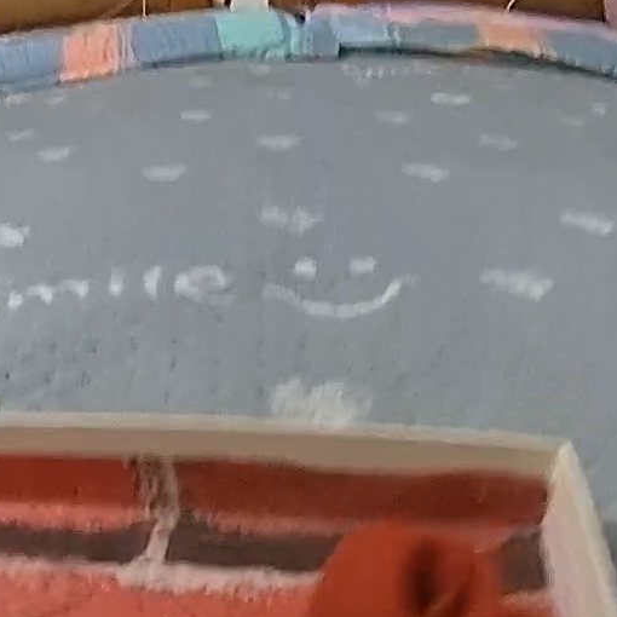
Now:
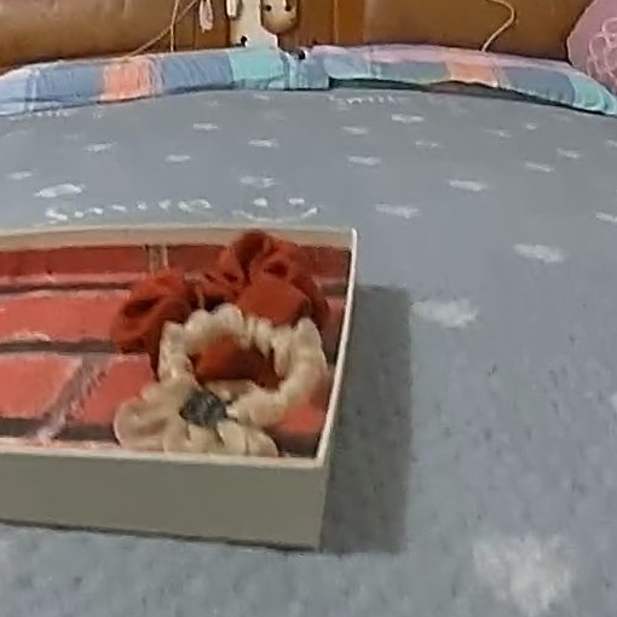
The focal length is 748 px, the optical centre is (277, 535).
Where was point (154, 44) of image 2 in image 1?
[123, 8]
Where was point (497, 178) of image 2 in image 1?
out of view
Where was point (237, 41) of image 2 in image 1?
[221, 1]
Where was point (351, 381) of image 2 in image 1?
out of view
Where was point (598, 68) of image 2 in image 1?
out of view
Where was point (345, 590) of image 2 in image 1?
out of view
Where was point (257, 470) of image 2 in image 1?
out of view
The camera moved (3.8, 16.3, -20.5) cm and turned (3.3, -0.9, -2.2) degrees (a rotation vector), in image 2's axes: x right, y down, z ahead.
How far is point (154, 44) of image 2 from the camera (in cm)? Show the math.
In image 1: (123, 8)
Lens distortion: too large to triangulate
Estimated depth ≈ 143.9 cm
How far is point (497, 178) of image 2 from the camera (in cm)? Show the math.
In image 1: out of view, so can't triangulate
Estimated depth ≈ 67.7 cm
